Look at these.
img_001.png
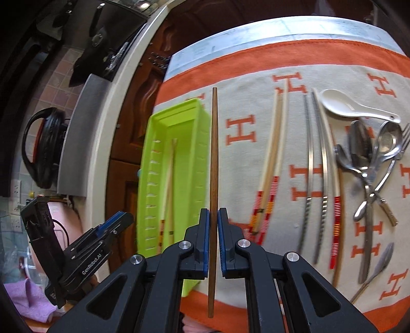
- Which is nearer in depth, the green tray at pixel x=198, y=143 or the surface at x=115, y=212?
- The green tray at pixel x=198, y=143
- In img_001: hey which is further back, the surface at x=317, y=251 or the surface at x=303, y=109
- The surface at x=303, y=109
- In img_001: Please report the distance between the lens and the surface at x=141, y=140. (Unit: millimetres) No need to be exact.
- ~440 millimeters
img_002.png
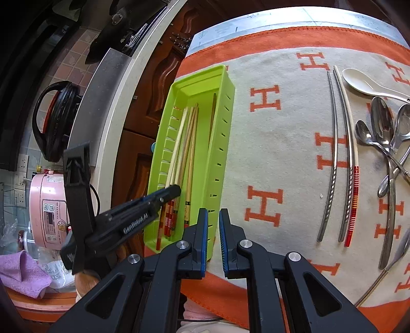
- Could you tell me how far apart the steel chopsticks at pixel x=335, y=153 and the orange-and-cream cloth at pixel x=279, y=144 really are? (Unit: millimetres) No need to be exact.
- ~72 millimeters
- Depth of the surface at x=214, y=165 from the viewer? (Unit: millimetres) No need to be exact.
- ~196 millimeters
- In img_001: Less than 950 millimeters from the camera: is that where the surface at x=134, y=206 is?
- Yes
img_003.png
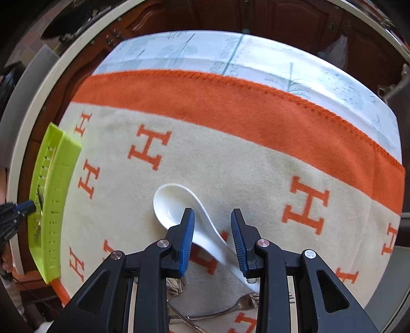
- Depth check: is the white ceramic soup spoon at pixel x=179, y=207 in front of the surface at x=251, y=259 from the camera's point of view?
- No
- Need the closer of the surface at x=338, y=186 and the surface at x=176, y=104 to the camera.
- The surface at x=338, y=186
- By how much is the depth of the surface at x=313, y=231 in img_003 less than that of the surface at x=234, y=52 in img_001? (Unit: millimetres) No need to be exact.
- 128 millimeters
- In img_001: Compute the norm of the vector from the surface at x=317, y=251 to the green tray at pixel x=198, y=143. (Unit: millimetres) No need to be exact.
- ~213 millimeters
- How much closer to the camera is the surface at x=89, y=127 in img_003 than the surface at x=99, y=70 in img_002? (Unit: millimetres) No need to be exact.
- 87 millimeters
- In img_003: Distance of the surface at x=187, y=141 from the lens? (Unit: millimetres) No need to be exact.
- ~149 millimeters
